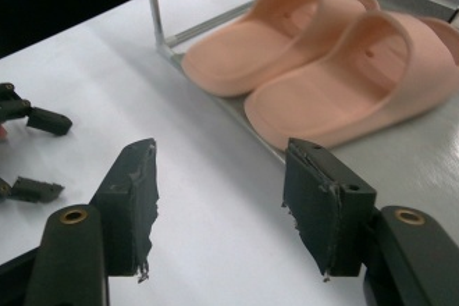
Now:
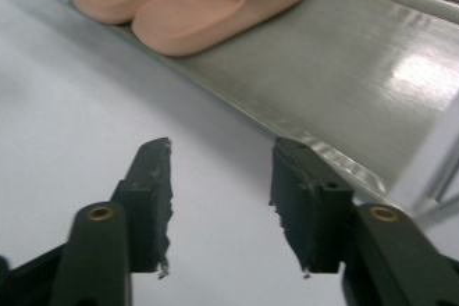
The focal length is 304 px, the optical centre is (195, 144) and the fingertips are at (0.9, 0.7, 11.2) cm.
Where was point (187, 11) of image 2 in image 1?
[310, 104]
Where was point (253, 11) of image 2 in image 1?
[387, 114]
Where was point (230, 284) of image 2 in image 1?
out of view
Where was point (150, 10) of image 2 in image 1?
[267, 94]
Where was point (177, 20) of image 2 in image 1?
[299, 113]
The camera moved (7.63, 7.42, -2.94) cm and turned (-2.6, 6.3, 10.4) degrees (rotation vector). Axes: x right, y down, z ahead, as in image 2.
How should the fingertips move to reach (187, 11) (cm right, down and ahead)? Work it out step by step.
Match in image 1: (310, 104)
Lens distortion: small
With the camera's turn undone = (310, 104) rotated by (2.6, -6.3, -10.4) degrees = (264, 75)
Parallax in x = 264 - 187 = 77 px
Pixels from centre = 264 - 195 = 69 px
Depth = (focal length * move right - pixels from centre * move ahead) / parallax = (304 * 7.63 - 69 * (-2.94)) / 77 = (2319.52 - (-202.86)) / 77 = 2522.38 / 77 = 32.8 cm
Right of the camera = (x - centre x) * depth / focal length = (187 - 195) * 32.8 / 304 = -0.9 cm
Down from the camera = (y - centre y) * depth / focal length = (11 - 144) * 32.8 / 304 = -14.3 cm
Offset = (right, down, depth) - fingertips = (-0.9, -14.3, 32.8) - (0.9, 0.7, 11.2) = (-1.8, -15.0, 21.6) cm
Would closing now pinch that exact spot? no
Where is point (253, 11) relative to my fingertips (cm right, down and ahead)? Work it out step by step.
Match in image 1: (387, 114)
Lens distortion: small
With the camera's turn undone = (387, 114) rotated by (2.6, -6.3, -10.4) degrees = (335, 73)
Parallax in x = 335 - 253 = 82 px
Pixels from centre = 335 - 195 = 140 px
Depth = (focal length * move right - pixels from centre * move ahead) / parallax = (304 * 7.63 - 140 * (-2.94)) / 82 = (2319.52 - (-411.6)) / 82 = 2731.12 / 82 = 33.3 cm
Right of the camera = (x - centre x) * depth / focal length = (253 - 195) * 33.3 / 304 = 6.4 cm
Down from the camera = (y - centre y) * depth / focal length = (11 - 144) * 33.3 / 304 = -14.6 cm
Offset = (right, down, depth) - fingertips = (6.4, -14.6, 33.3) - (0.9, 0.7, 11.2) = (5.5, -15.3, 22.1) cm
Would closing now pinch that exact spot? no
